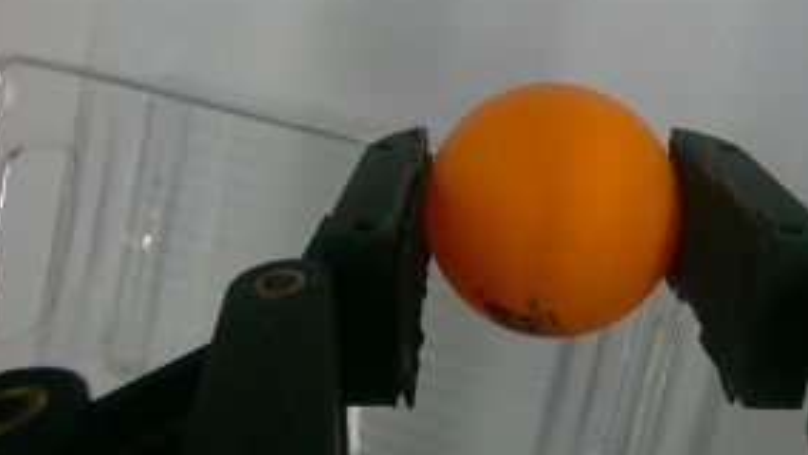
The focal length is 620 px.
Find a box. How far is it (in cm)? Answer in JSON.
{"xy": [106, 226], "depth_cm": 32.0}
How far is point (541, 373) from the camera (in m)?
0.269
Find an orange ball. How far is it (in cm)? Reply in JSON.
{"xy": [550, 209], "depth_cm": 7.6}
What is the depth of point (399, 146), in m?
0.096
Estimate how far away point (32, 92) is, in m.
0.327
